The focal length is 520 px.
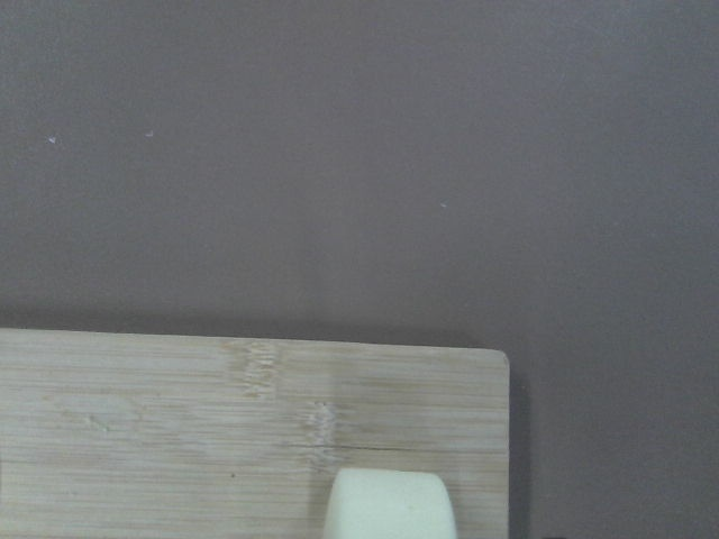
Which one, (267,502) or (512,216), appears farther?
(512,216)

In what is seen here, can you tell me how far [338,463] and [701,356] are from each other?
144 millimetres

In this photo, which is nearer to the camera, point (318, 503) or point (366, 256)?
point (318, 503)

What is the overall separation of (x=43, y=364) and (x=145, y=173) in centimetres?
7.6

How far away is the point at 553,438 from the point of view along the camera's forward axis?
19.2 cm

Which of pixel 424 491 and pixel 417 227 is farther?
pixel 417 227

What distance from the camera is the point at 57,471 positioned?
0.167 meters

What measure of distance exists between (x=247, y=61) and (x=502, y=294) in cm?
13.4

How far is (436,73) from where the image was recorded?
8.16 inches

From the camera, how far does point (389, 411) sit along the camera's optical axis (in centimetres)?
17.4

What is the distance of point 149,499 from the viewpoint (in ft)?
0.547

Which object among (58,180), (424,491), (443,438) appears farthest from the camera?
(58,180)

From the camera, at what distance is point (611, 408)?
0.639ft

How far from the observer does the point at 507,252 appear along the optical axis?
20.0 centimetres

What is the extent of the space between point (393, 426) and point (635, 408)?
0.310 feet

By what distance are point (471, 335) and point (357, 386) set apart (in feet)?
0.162

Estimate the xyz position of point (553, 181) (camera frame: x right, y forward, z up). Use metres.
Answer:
(0.076, 0.204, 0.036)

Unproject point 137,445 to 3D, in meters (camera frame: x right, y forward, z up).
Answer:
(-0.072, 0.169, -0.056)

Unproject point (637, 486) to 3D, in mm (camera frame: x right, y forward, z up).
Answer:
(102, 192, -79)

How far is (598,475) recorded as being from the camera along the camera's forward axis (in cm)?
19.2

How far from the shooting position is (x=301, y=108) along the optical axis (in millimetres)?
203

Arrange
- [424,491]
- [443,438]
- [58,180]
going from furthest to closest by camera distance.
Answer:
[58,180]
[443,438]
[424,491]

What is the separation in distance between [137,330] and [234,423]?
5.2 centimetres
